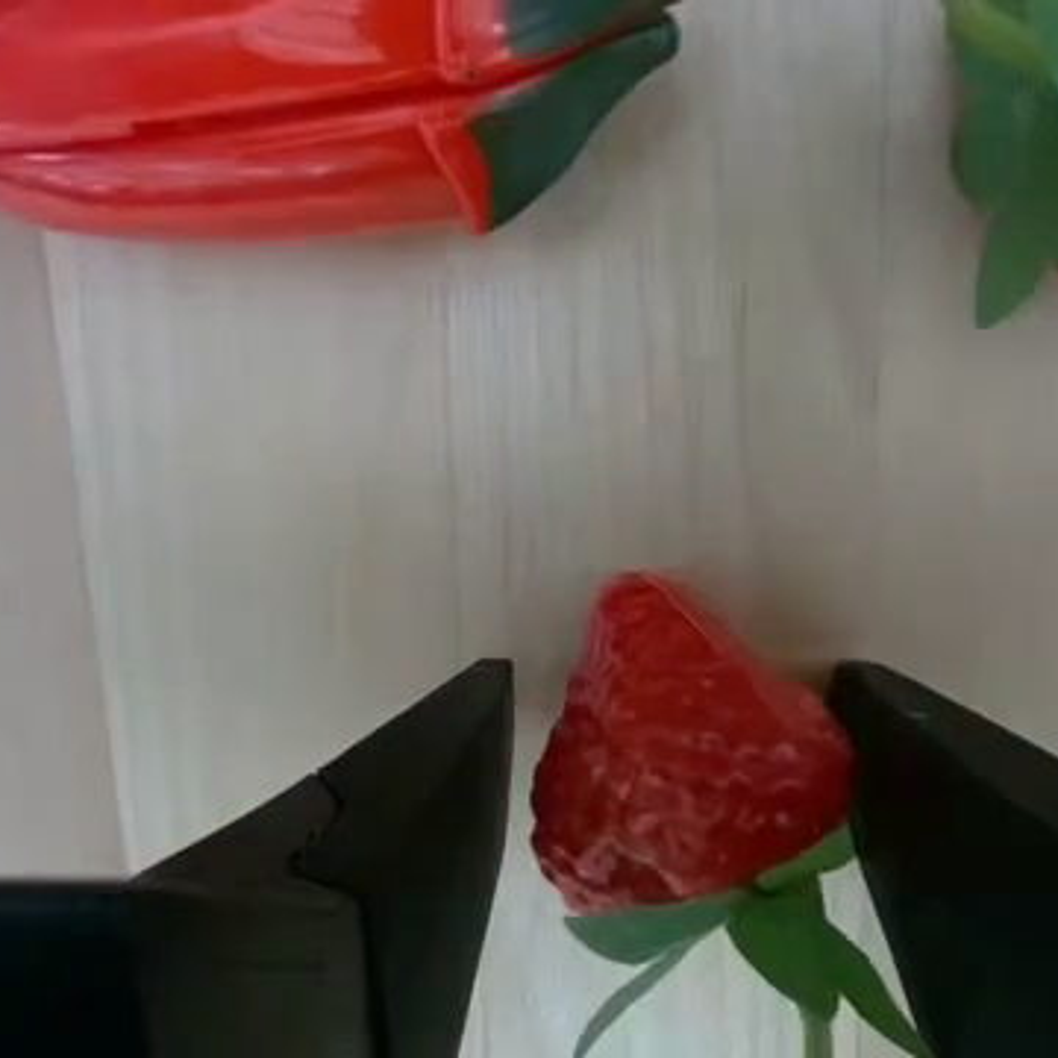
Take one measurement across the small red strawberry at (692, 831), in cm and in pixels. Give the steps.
Physical size ≈ 2.9 cm
Edge pixels: (538, 862), (850, 800)
Apparent size = √((850 - 538)² + (862 - 800)²) = 318 px
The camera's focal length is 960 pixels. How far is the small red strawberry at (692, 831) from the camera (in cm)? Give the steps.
Distance = focal length × physical size / apparent size = 960 × 2.9 / 318 = 8.8 cm
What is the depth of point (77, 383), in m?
0.107
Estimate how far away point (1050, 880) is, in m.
0.065
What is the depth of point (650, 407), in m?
0.101
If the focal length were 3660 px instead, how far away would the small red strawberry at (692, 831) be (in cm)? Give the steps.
Distance = focal length × physical size / apparent size = 3660 × 2.9 / 318 = 33.4 cm
